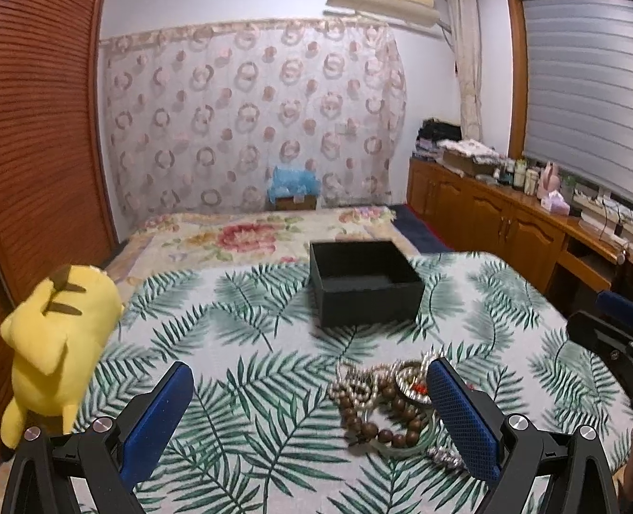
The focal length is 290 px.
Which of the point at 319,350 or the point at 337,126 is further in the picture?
the point at 337,126

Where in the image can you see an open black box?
(365, 281)

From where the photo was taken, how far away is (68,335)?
0.41 m

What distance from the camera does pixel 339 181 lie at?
7.364 feet

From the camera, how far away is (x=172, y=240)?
118.6 centimetres

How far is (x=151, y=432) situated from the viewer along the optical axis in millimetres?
66

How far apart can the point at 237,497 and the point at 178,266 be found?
0.97 metres

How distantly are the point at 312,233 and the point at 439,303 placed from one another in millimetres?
963

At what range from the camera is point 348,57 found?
5.961 ft

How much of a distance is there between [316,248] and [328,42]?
6.807ft

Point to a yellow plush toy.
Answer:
[54,337]

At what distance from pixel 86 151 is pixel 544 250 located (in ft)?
6.92

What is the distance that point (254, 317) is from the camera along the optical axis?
36.2 centimetres

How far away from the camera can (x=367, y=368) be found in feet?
0.95

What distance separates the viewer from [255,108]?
188.2 centimetres

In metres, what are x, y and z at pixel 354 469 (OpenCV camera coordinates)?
(0.032, 0.172, 0.188)

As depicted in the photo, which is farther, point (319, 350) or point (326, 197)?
point (326, 197)

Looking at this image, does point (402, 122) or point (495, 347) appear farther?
point (402, 122)

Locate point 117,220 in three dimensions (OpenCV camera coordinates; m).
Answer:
(-1.609, -0.333, 1.946)
